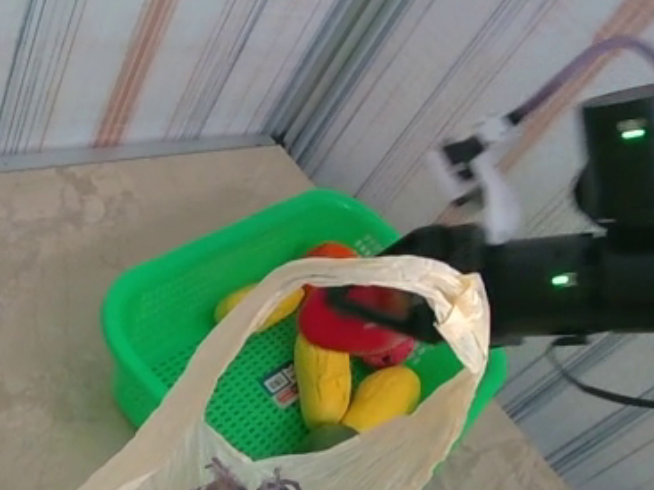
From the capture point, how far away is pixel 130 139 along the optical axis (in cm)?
81.0

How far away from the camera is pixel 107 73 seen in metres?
0.710

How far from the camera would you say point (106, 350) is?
569 millimetres

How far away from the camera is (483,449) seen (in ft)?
2.439

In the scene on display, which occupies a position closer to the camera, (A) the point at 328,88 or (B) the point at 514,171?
(B) the point at 514,171

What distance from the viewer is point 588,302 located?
14.87 inches

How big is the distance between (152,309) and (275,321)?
16.7cm

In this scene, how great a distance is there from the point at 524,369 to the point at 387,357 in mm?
233

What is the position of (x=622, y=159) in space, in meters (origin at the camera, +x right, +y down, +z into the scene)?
(0.143, -0.041, 0.359)

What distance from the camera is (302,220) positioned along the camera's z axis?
70.5 centimetres

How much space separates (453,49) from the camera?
2.779 ft

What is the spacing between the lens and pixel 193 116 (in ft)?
2.818

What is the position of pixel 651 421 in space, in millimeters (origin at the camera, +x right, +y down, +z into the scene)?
(344, 189, 775)

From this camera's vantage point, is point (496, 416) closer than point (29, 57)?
No

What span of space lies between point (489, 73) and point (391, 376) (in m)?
0.378

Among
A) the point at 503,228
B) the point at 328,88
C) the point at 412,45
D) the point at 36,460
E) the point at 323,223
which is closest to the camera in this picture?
the point at 503,228

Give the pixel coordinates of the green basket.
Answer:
(147, 346)

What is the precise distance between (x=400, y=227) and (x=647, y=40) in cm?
34.5
